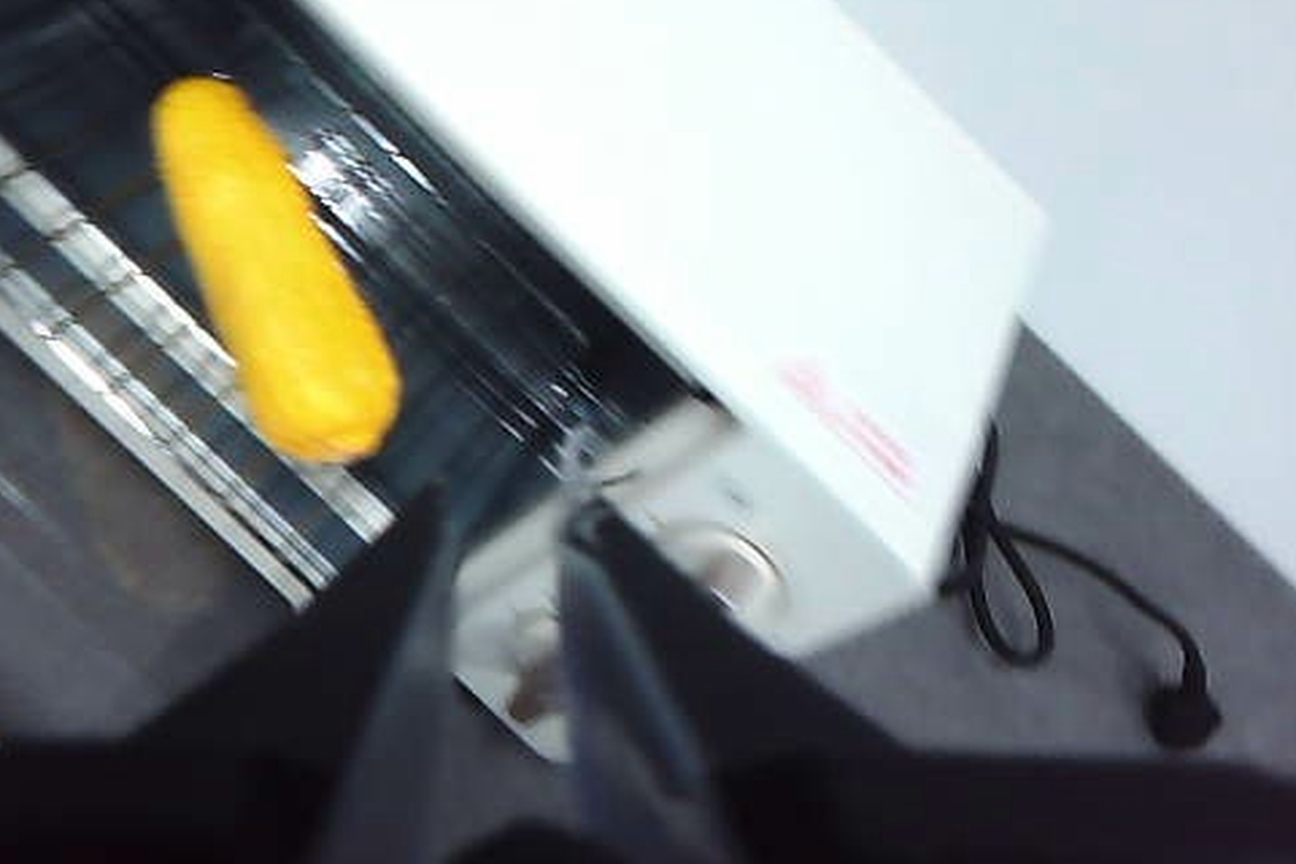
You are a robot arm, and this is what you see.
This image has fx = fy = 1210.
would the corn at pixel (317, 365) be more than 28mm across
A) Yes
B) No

A)

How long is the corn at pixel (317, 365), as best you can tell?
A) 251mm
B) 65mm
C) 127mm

C)

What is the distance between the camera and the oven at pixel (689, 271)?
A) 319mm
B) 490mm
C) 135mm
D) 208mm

A)

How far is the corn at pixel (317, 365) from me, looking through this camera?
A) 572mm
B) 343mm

B)

